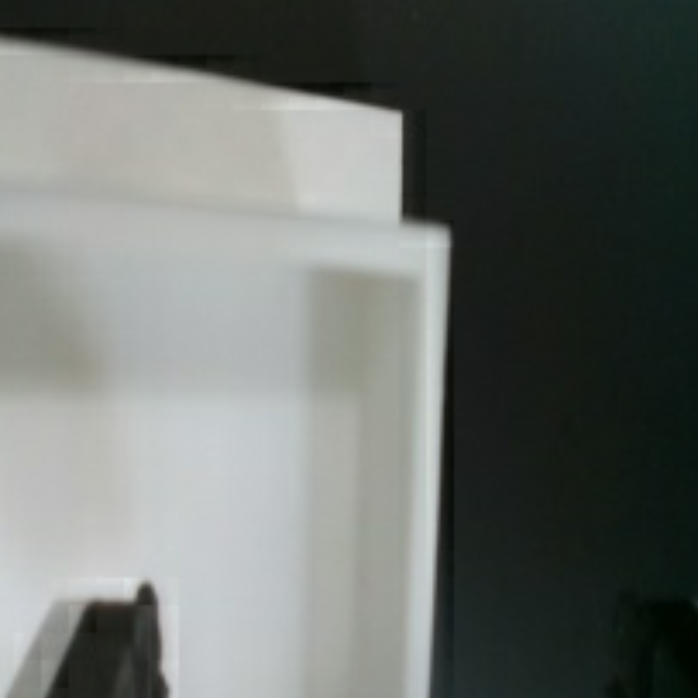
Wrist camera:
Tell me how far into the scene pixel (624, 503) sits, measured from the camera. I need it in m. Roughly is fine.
0.26 metres.
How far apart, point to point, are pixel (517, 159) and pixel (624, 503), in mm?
109 millimetres.
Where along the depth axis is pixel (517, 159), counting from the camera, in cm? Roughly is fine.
22 centimetres.
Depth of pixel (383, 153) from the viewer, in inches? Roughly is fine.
7 inches.
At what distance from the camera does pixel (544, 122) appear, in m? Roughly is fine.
0.23 metres.
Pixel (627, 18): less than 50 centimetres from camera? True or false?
True.
